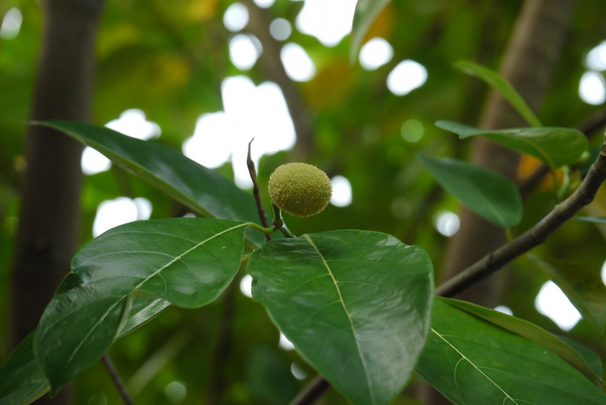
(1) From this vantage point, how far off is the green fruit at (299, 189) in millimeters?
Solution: 463
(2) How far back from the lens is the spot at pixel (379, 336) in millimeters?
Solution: 381
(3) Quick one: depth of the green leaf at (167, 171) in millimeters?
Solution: 548
